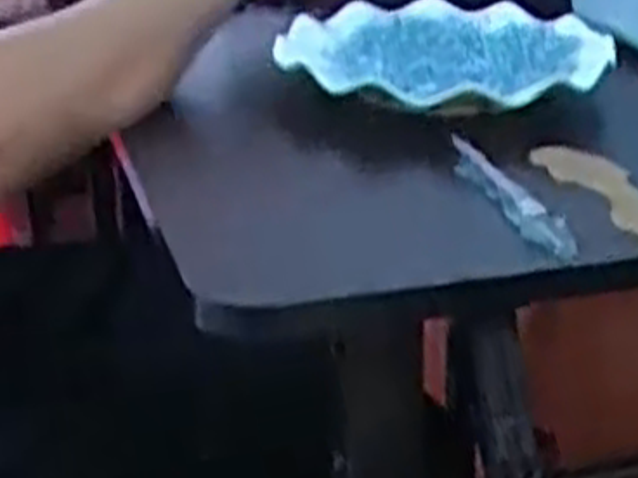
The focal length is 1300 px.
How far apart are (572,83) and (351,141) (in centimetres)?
12.4

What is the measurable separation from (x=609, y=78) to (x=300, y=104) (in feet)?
0.565

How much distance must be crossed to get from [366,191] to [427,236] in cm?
5.1

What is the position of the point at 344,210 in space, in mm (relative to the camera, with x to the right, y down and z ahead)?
(14, -16, 735)

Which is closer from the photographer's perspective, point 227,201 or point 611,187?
point 611,187

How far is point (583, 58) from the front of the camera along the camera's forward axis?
741 mm

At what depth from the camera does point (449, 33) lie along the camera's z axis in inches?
30.36

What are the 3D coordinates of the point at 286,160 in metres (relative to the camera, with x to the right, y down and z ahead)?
(-0.017, -0.042, 0.694)

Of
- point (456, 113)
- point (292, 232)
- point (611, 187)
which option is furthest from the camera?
point (292, 232)

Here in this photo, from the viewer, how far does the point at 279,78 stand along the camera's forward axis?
2.416ft

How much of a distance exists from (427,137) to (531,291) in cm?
19.8

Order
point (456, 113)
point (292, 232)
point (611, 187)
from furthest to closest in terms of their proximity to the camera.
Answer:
point (292, 232) > point (456, 113) > point (611, 187)

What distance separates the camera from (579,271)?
0.526 m

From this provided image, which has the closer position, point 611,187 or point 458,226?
point 611,187

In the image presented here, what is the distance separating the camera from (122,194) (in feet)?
2.113

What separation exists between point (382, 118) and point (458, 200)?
0.069m

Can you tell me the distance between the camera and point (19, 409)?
765 mm

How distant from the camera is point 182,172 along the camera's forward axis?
69.8cm

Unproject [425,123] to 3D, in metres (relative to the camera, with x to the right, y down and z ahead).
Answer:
(0.056, -0.061, 0.681)

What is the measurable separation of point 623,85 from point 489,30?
119 millimetres

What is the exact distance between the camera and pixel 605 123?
0.702m

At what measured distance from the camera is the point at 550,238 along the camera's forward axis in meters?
0.520
